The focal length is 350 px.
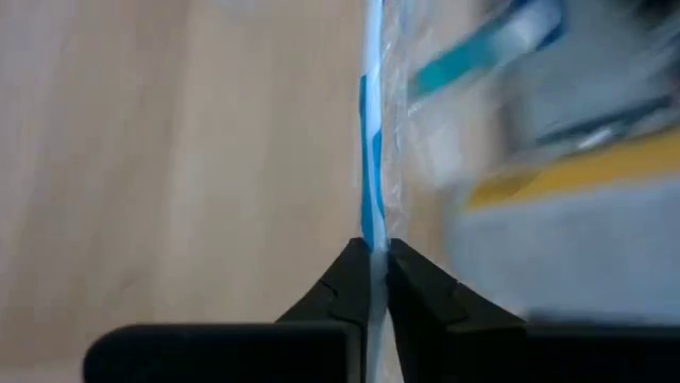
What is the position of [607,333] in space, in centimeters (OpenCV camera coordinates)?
(2.7, 1.4, 3.4)

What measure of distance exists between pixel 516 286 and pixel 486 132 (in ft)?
0.595

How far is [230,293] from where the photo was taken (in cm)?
16.8

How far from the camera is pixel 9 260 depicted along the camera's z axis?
123 millimetres

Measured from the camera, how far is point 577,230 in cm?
19.1

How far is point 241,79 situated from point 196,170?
0.061 metres

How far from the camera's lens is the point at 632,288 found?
0.173m

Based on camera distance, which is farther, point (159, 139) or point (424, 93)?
point (424, 93)

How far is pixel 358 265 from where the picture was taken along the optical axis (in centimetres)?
8.3

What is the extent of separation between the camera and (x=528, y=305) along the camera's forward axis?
217 mm

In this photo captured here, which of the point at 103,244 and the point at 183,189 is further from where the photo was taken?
the point at 183,189

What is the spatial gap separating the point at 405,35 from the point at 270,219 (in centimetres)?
21.0

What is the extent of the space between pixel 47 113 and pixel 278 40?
0.129m

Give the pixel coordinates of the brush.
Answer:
(370, 160)

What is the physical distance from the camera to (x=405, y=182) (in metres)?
0.262

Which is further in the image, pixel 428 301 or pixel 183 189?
pixel 183 189

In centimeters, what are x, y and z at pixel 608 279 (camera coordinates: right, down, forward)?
(14.2, 4.6, 18.1)

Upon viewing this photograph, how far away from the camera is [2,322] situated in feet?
0.392
